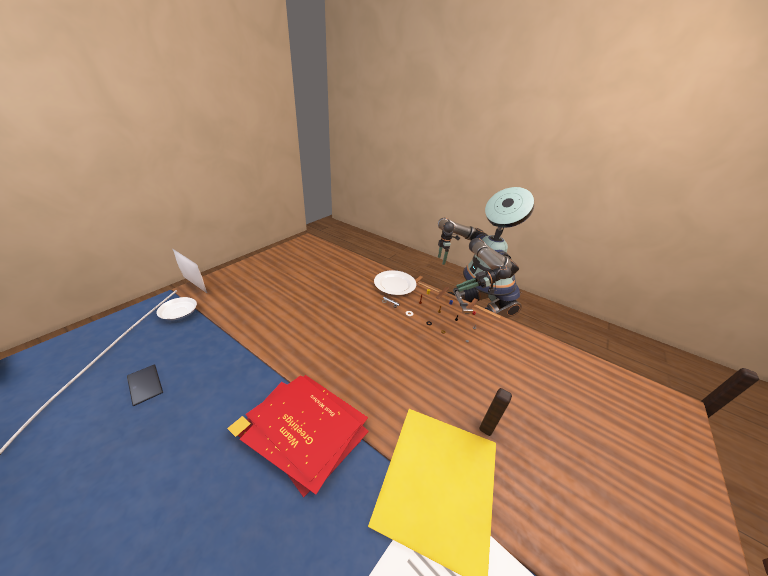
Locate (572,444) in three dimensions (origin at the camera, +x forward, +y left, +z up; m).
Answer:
(1.115, -0.732, -0.607)

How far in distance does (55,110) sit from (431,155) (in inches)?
118.11

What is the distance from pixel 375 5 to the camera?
284.9 centimetres

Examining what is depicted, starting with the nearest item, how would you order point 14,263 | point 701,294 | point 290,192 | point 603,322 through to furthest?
point 14,263, point 701,294, point 603,322, point 290,192

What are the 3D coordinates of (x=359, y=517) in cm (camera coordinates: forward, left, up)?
(88.1, 7.5, -70.4)

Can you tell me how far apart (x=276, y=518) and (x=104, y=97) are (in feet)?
9.458

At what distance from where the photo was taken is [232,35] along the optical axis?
2.514 m

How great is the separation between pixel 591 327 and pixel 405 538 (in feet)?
9.237

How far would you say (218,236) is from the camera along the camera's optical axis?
122.28 inches

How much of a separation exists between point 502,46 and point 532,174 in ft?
3.569

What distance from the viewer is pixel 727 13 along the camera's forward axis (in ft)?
5.754

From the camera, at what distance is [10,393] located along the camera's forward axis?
1.118 metres

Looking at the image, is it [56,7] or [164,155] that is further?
[164,155]

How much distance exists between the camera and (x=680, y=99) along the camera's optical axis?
2006mm

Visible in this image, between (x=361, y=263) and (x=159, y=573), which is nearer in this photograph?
(x=159, y=573)

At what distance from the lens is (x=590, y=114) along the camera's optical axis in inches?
90.72

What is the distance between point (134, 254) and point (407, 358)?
2667 mm

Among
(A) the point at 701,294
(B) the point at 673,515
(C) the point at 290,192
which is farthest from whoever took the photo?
(C) the point at 290,192

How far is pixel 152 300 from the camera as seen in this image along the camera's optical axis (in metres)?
1.612

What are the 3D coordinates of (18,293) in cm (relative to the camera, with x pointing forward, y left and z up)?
(206.3, 262.4, -3.9)

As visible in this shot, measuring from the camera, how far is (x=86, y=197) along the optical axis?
2159 mm

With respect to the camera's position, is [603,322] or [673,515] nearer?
[673,515]

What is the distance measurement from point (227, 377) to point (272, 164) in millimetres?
2800
